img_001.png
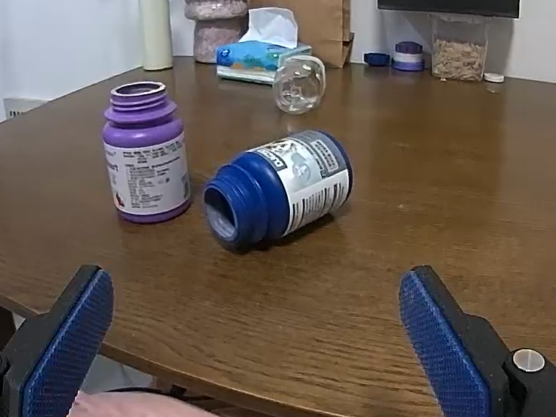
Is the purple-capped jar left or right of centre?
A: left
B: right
A
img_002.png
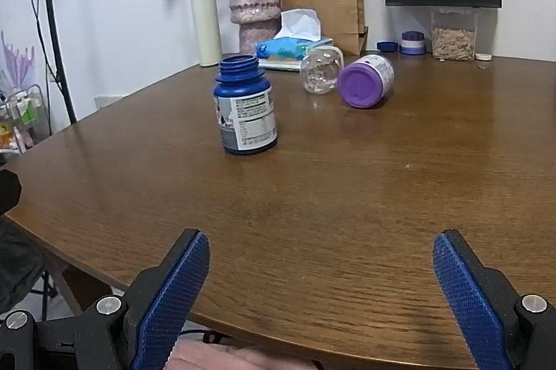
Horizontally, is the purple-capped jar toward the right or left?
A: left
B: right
B
